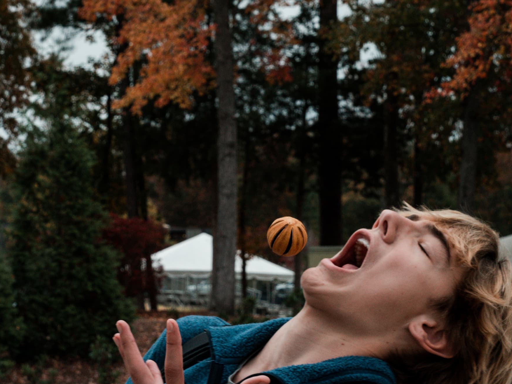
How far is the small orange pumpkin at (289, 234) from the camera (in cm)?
260.5
